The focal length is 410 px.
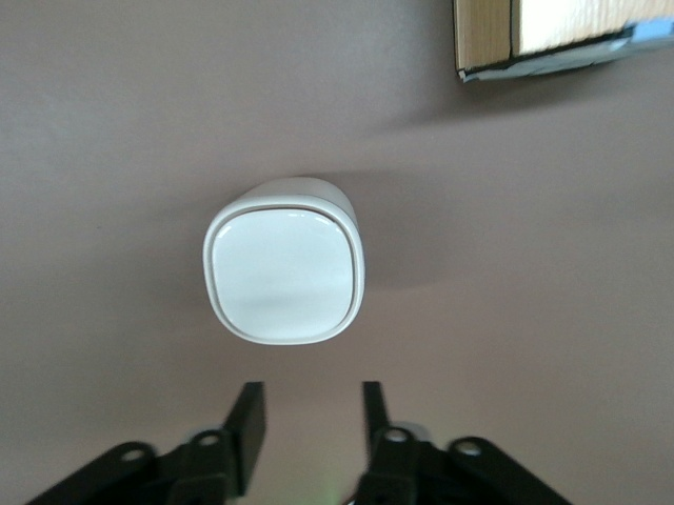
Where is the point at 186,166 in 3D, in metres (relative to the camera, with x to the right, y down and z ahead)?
(-0.168, -0.094, 0.439)

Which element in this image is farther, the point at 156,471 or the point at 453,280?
the point at 453,280

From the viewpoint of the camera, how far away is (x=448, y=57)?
0.397 metres

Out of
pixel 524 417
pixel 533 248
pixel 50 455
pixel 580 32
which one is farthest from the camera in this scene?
pixel 50 455

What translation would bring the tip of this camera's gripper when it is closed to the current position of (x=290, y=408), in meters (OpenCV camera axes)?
(-0.060, 0.159, 0.397)

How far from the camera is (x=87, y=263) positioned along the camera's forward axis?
0.481 metres

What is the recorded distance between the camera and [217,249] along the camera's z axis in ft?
1.076

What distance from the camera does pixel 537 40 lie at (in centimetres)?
25.0

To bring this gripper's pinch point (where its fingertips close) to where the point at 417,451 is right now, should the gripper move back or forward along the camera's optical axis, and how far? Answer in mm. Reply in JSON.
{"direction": "back", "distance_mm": 52}

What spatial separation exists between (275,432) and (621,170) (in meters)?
0.538

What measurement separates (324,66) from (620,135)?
315mm

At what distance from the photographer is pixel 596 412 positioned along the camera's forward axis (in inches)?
21.51

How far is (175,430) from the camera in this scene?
56.8cm

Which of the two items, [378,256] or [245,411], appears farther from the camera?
[378,256]

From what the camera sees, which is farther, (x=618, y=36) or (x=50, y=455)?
(x=50, y=455)

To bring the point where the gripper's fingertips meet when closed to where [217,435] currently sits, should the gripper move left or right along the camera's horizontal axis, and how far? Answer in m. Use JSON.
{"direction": "left", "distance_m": 0.024}

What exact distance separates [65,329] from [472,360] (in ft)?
1.711

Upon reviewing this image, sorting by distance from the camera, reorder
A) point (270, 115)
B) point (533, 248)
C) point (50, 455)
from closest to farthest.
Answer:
point (270, 115) → point (533, 248) → point (50, 455)

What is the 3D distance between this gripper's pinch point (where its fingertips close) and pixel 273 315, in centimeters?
19.8

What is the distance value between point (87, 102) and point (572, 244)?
1.805ft

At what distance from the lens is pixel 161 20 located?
15.34 inches

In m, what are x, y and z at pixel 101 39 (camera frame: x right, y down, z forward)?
(-0.237, -0.211, 0.396)

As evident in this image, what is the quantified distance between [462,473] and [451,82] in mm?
391

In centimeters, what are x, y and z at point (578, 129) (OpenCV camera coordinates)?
(24.7, -12.9, 41.8)

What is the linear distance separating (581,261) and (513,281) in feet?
0.265

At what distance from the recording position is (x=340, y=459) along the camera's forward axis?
58.1cm

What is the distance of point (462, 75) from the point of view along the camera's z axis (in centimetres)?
37.7
